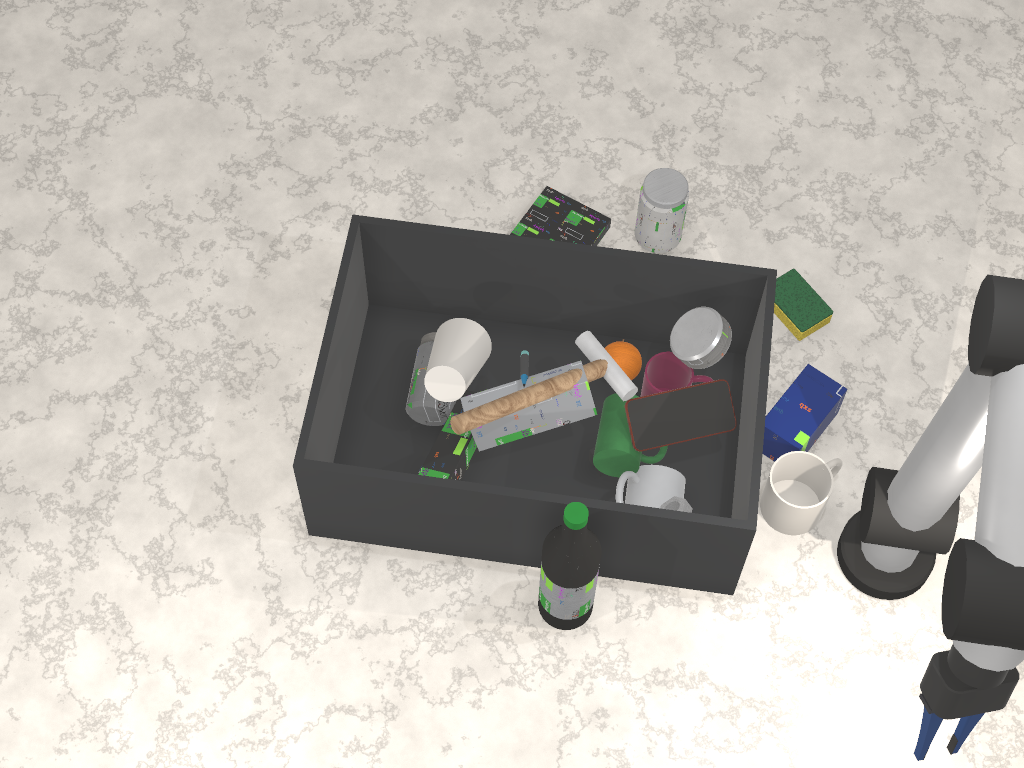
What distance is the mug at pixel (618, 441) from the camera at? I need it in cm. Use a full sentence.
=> The distance between the lens and the mug at pixel (618, 441) is 224 cm.
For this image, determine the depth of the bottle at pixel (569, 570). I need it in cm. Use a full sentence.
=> By my estimate, the bottle at pixel (569, 570) is 206 cm from the camera.
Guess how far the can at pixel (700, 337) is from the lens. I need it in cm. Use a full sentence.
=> The can at pixel (700, 337) appears at a camera distance of 227 cm.
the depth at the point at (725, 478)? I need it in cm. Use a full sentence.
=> The distance between the lens and the point at (725, 478) is 234 cm.
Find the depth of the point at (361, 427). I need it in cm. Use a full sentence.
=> The point at (361, 427) sits 237 cm from the camera.
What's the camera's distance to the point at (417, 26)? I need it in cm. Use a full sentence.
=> Looking through the camera, the point at (417, 26) is about 275 cm away.
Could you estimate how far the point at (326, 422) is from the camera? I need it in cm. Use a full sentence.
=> The point at (326, 422) lies at roughly 224 cm from the camera.
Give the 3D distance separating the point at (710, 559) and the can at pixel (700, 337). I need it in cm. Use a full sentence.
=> The segment joining the point at (710, 559) and the can at pixel (700, 337) has a length of 32 cm.
